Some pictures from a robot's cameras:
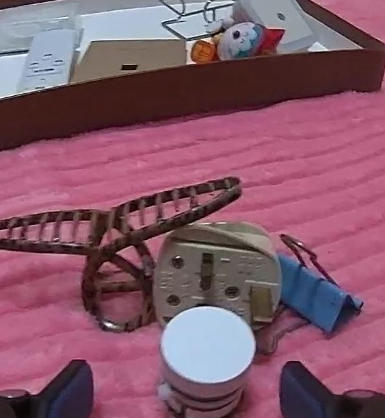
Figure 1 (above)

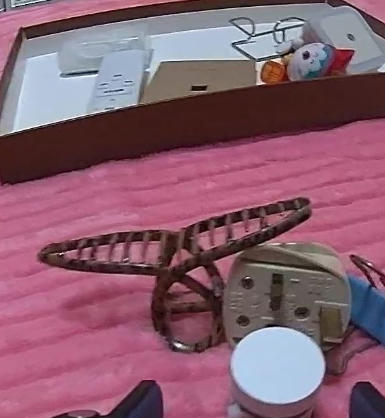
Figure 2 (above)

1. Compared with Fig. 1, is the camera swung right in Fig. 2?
No.
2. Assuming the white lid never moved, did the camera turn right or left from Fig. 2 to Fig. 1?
Right.
